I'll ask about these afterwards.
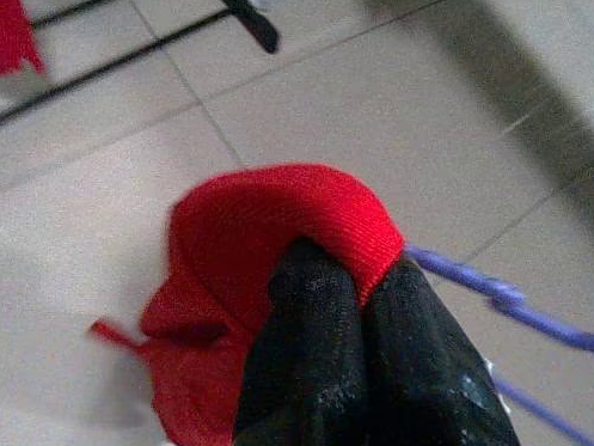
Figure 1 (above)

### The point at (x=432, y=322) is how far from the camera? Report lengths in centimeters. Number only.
6.6

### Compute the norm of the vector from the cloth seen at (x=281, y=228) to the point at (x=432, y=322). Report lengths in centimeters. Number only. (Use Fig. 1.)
3.4

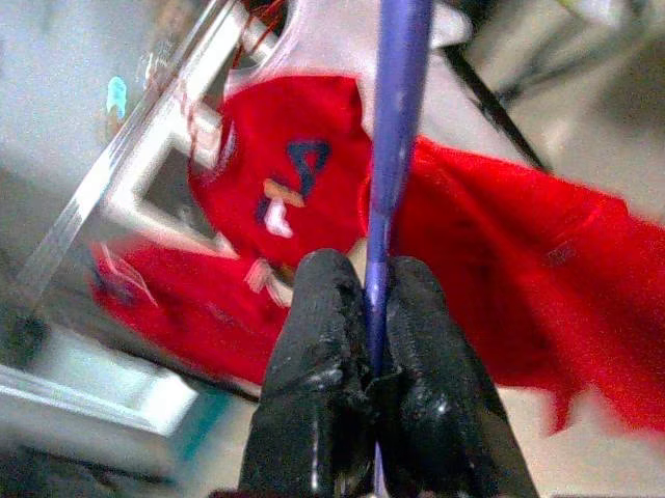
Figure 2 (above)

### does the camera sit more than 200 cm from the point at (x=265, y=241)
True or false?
false

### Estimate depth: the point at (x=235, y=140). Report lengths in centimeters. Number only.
74.0

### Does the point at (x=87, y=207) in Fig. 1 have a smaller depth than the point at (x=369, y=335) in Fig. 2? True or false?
false

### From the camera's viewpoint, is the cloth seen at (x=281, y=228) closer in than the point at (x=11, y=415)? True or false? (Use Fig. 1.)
true

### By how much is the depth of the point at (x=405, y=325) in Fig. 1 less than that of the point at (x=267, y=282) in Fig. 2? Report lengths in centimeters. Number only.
61.3

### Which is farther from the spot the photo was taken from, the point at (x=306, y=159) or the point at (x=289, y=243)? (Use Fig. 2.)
point at (x=289, y=243)

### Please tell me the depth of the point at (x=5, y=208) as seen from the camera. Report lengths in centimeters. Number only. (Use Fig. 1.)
80.7

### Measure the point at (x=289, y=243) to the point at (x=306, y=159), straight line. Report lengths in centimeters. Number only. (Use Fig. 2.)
19.5

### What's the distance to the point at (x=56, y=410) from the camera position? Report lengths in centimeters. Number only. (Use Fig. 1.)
74.1

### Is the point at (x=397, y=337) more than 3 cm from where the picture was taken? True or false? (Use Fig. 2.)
true

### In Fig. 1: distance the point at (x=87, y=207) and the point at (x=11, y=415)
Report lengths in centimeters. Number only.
33.9

